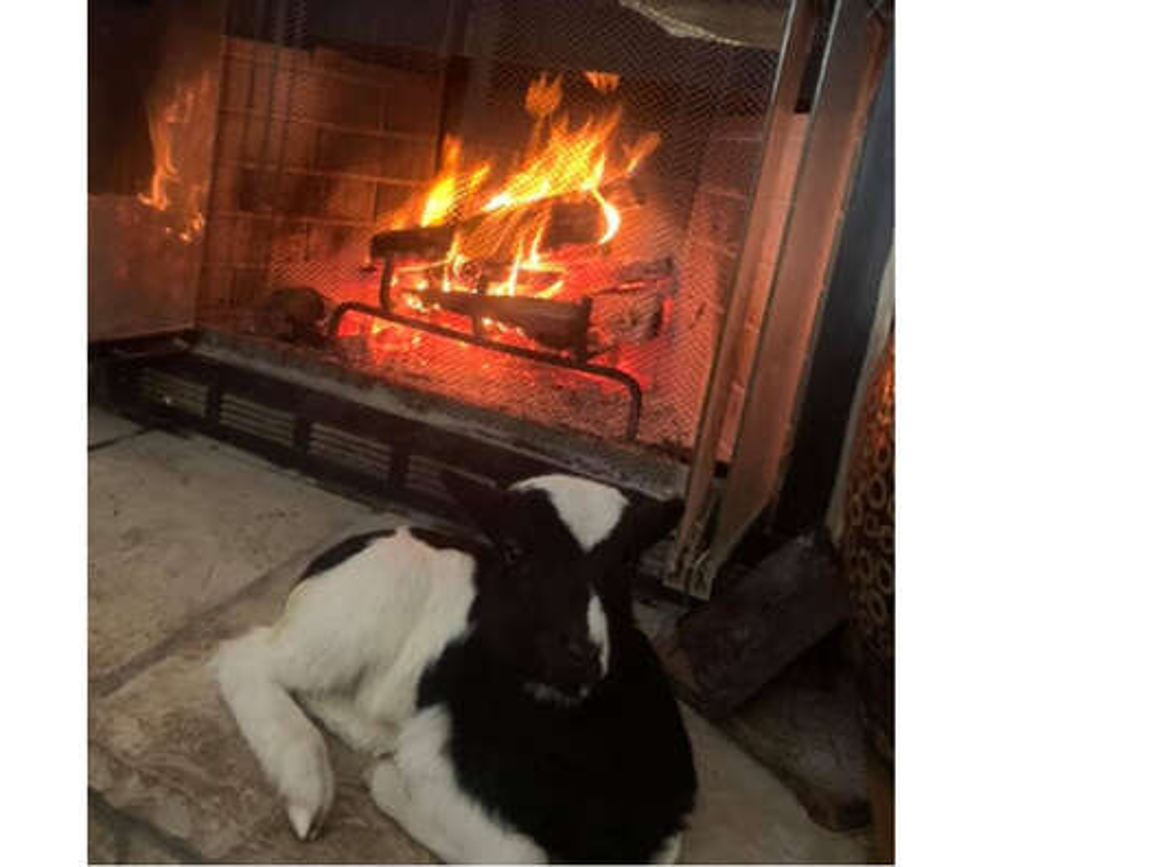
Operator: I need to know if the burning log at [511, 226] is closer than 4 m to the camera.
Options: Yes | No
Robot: Yes
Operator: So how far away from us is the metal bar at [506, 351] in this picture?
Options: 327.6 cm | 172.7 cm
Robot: 172.7 cm
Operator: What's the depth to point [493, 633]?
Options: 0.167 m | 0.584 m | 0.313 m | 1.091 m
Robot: 1.091 m
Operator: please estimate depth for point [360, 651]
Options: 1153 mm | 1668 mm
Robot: 1153 mm
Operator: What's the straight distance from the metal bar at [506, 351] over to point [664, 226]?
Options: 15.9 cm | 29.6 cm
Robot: 29.6 cm
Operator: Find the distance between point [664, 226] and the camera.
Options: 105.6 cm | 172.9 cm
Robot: 172.9 cm
